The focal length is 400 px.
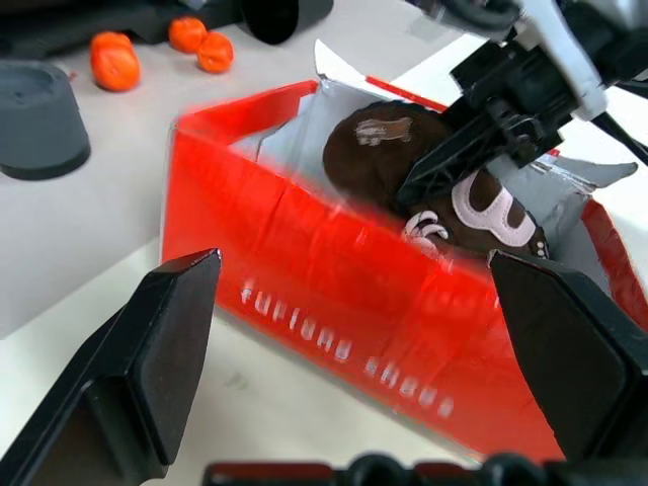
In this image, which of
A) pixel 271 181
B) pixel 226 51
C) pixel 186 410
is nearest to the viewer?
pixel 186 410

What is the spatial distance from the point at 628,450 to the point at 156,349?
0.076 metres

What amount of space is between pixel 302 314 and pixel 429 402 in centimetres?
7.1

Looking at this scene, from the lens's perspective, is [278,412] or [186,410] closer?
[186,410]

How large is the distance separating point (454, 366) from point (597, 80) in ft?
0.474

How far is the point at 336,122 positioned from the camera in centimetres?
26.0

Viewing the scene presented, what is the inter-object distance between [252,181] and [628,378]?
132mm

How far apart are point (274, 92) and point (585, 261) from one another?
0.204 m

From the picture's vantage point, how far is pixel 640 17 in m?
0.169

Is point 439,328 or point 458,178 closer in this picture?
point 439,328

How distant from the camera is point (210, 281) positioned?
9.4 cm

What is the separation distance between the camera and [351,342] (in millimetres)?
181

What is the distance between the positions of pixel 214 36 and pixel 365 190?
28.2cm

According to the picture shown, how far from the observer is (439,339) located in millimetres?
162

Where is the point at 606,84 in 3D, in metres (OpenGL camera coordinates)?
(0.131, 0.073, -0.181)

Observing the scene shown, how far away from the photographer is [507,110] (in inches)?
7.62

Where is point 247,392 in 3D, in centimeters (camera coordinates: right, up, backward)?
(-3.9, -7.6, -20.2)

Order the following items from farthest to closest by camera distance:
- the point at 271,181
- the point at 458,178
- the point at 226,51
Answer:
1. the point at 226,51
2. the point at 458,178
3. the point at 271,181

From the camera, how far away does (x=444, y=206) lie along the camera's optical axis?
0.751 feet

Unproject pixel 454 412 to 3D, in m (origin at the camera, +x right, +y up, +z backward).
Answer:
(0.059, -0.077, -0.178)

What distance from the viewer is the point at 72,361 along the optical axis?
6.1 centimetres

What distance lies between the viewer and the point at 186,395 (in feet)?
0.250

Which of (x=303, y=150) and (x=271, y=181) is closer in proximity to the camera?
(x=271, y=181)
